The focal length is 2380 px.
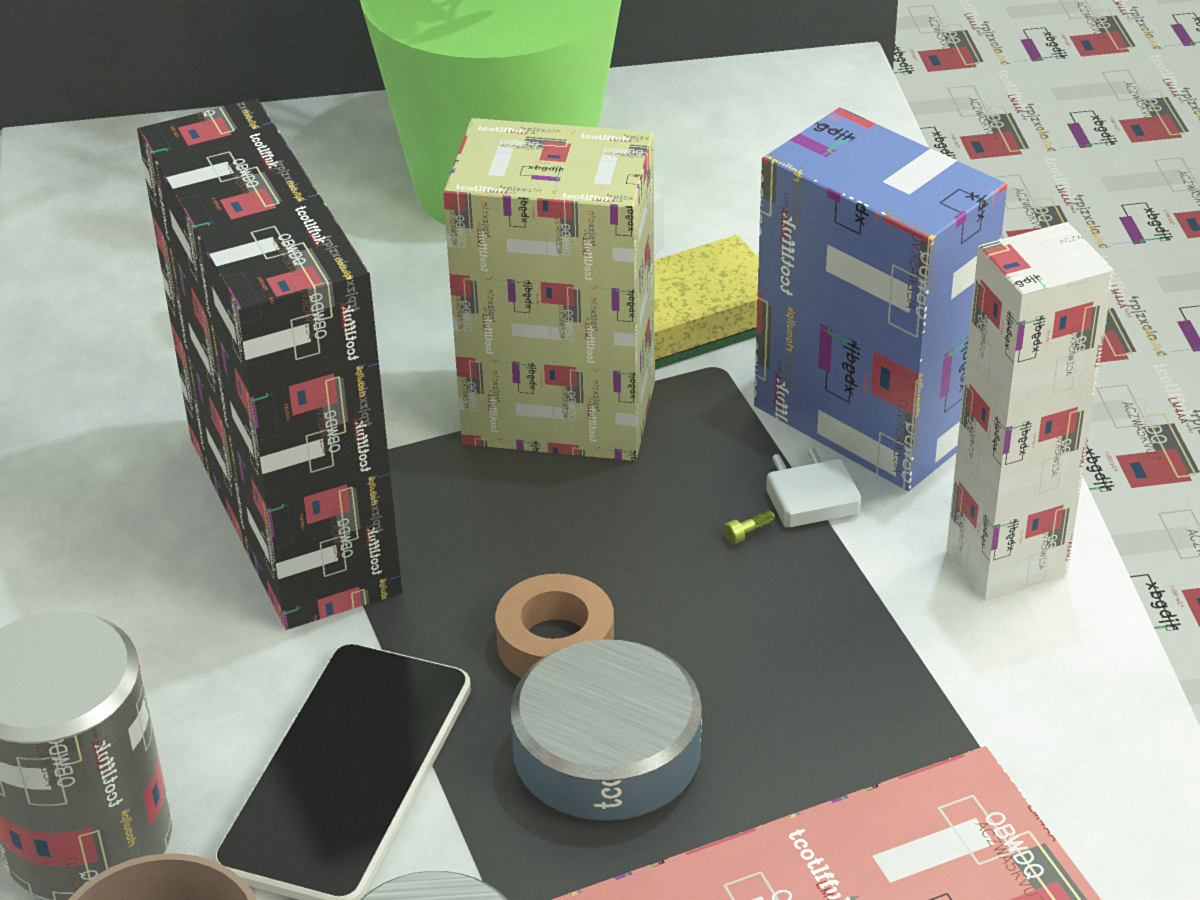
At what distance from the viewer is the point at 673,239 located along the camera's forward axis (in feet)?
4.527

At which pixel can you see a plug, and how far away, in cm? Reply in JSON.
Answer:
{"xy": [812, 491], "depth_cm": 119.0}

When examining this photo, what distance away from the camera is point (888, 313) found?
3.780ft

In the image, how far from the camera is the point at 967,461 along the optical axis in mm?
1125

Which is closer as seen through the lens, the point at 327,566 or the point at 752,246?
the point at 327,566

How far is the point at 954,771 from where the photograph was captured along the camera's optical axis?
3.453 feet

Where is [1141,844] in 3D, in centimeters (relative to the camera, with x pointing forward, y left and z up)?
(103.4, -23.6, -17.2)

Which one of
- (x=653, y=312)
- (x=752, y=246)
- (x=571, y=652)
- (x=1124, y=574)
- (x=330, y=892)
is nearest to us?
(x=330, y=892)

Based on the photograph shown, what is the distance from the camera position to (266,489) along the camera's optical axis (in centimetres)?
108.2

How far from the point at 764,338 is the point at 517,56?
0.209m

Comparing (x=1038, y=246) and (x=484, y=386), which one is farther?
(x=484, y=386)

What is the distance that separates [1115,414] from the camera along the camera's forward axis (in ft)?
7.930

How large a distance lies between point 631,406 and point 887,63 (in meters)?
0.421

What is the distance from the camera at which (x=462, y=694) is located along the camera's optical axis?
109.8cm

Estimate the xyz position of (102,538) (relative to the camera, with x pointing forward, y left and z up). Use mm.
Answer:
(1195, 250, -45)

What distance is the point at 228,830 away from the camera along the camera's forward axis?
3.406 feet

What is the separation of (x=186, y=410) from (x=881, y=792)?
1.390ft

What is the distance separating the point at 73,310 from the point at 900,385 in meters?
0.478
